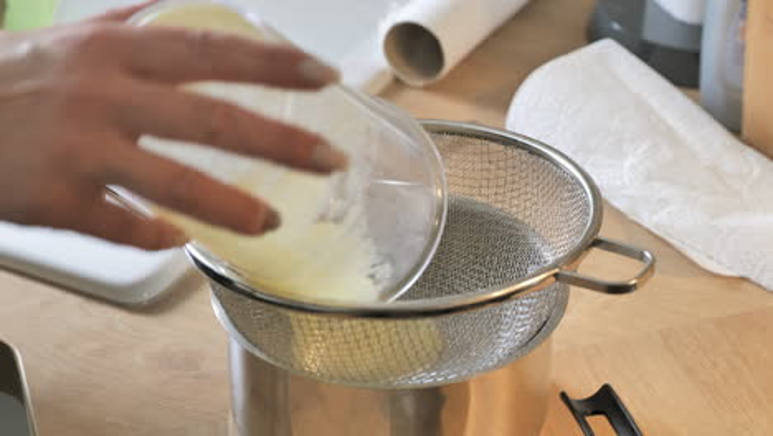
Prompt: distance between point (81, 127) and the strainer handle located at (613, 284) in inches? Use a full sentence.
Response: The estimated distance from the strainer handle located at (613, 284) to point (81, 127) is 10.4 inches.

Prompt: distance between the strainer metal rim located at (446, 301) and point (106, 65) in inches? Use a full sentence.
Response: The estimated distance from point (106, 65) to the strainer metal rim located at (446, 301) is 7.5 inches.

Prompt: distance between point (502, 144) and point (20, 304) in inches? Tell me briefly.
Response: The estimated distance from point (20, 304) to point (502, 144) is 12.5 inches.

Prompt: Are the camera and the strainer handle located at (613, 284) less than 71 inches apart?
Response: yes

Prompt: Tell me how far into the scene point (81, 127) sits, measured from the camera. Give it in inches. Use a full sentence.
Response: By my estimate, point (81, 127) is 24.0 inches from the camera.

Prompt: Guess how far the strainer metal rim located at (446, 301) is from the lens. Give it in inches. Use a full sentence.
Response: From the viewpoint of this photo, the strainer metal rim located at (446, 301) is 27.9 inches away.

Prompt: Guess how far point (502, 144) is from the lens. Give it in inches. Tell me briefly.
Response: Point (502, 144) appears at a camera distance of 35.2 inches.

